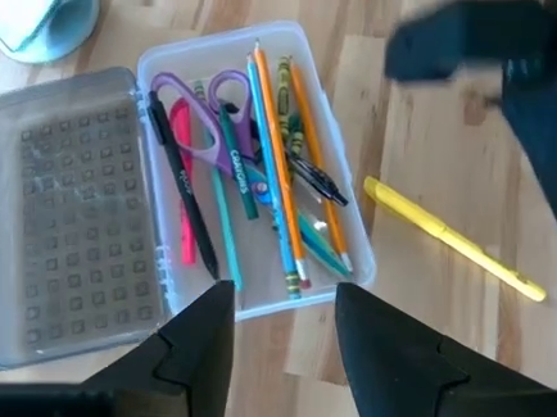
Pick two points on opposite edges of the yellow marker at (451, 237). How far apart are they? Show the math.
Real span ≈ 13.7 cm
Endpoints: (365, 182), (545, 297)
Apparent span = √((545 − 365)² + (297 − 182)²) = 214 px
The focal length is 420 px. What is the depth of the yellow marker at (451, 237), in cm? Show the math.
Distance = focal length × real span / apparent span = 420 × 13.7 / 214 = 26.9 cm
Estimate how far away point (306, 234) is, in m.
0.291
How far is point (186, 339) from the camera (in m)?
0.071
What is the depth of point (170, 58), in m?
0.363
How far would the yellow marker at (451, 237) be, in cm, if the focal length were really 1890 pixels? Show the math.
Distance = focal length × real span / apparent span = 1890 × 13.7 / 214 = 121.0 cm
